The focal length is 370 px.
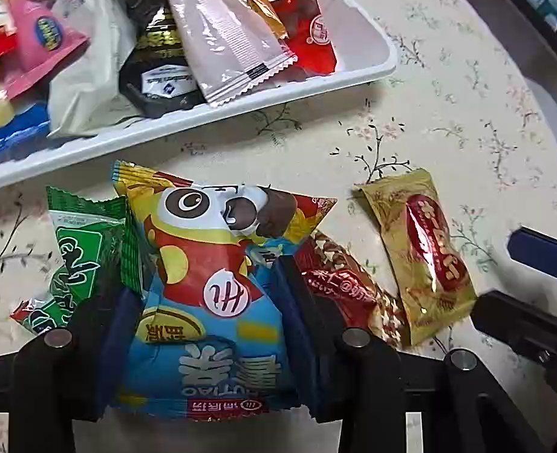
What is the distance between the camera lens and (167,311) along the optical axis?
3.55 inches

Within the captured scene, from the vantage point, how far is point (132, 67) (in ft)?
0.51

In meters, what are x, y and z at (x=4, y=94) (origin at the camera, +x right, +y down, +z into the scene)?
(-0.124, -0.058, 0.129)

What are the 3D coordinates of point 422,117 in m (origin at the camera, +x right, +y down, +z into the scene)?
(0.100, -0.069, 0.232)

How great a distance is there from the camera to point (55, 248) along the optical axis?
0.463 ft

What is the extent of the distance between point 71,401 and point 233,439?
0.301 feet

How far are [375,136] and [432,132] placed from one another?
49mm

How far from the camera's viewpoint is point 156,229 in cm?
9.9

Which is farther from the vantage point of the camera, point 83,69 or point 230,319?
point 83,69

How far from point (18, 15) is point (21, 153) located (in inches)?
2.64

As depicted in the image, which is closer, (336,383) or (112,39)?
(336,383)

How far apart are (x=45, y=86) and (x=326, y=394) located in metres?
0.17

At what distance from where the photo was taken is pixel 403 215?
0.17m

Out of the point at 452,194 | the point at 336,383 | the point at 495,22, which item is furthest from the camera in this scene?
the point at 495,22

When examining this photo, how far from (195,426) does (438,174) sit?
19.0 centimetres

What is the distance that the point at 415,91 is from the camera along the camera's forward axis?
0.24 metres

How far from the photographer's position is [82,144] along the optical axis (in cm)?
12.9

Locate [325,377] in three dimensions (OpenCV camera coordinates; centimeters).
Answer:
(1.1, 3.3, 7.8)

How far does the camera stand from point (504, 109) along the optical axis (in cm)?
27.0

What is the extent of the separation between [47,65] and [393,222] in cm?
17.8

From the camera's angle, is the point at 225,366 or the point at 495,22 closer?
the point at 225,366

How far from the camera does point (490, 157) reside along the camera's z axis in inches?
9.41

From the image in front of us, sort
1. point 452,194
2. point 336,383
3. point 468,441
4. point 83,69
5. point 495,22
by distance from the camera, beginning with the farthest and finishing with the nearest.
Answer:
point 495,22
point 452,194
point 83,69
point 336,383
point 468,441
